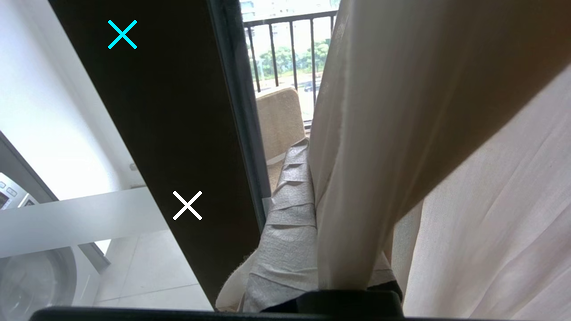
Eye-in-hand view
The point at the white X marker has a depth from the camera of 1 foot.
